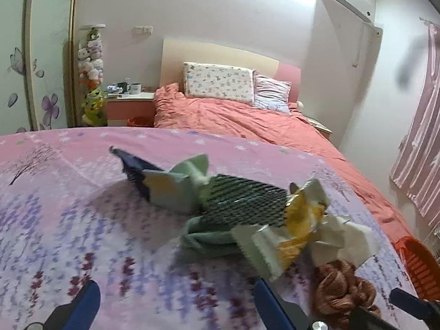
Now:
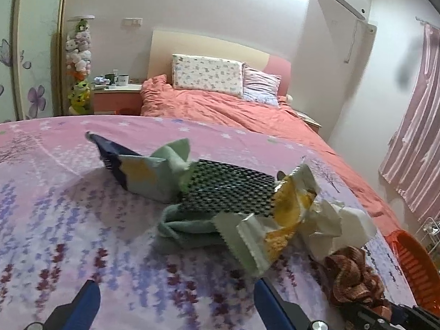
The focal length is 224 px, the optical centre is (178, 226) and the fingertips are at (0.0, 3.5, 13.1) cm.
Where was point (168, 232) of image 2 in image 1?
[191, 242]
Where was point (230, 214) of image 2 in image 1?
[247, 226]
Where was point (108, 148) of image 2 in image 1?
[131, 163]
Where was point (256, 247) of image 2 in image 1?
[270, 255]
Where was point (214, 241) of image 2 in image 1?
[232, 251]
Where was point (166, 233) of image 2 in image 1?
[189, 243]
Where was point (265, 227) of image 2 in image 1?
[279, 237]
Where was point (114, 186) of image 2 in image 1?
[137, 199]
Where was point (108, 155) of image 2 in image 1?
[131, 169]
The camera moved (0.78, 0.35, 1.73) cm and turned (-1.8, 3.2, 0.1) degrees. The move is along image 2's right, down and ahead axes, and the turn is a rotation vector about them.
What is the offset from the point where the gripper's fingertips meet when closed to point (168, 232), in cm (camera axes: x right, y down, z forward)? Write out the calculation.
In image 1: (191, 242)
Lens distortion: small
With the camera's turn undone = (191, 242) rotated by (1.8, -3.2, -0.1) degrees = (178, 235)
Disparity in x = 178 - 168 = 10 px
Pixels from centre = 178 - 178 = 0 px
Depth = (focal length * move right - pixels from centre * move ahead) / disparity = (224 * 0.78 - 0 * 1.73) / 10 = (174.72 - 0) / 10 = 174.72 / 10 = 17.5 cm
Right of the camera = (x - centre x) * depth / focal length = (168 - 178) * 17.5 / 224 = -0.8 cm
Down from the camera = (y - centre y) * depth / focal length = (232 - 226) * 17.5 / 224 = 0.5 cm
Offset = (right, down, depth) - fingertips = (-0.8, 0.5, 17.5) - (0.0, 3.5, 13.1) = (-0.8, -3.0, 4.4) cm
Would closing now pinch that exact spot? no
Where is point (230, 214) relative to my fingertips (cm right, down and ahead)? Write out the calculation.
In image 1: (247, 226)
Lens distortion: small
With the camera's turn undone = (247, 226) rotated by (1.8, -3.2, -0.1) degrees = (234, 219)
Disparity in y = 219 - 214 = 5 px, too small to triangulate
Depth by eye: about 16.3 cm
Right of the camera = (x - centre x) * depth / focal length = (230 - 178) * 16.3 / 224 = 3.8 cm
Down from the camera = (y - centre y) * depth / focal length = (214 - 226) * 16.3 / 224 = -0.9 cm
Offset = (right, down, depth) - fingertips = (3.8, -0.9, 16.3) - (0.0, 3.5, 13.1) = (3.8, -4.4, 3.2) cm
Would closing now pinch that exact spot? no
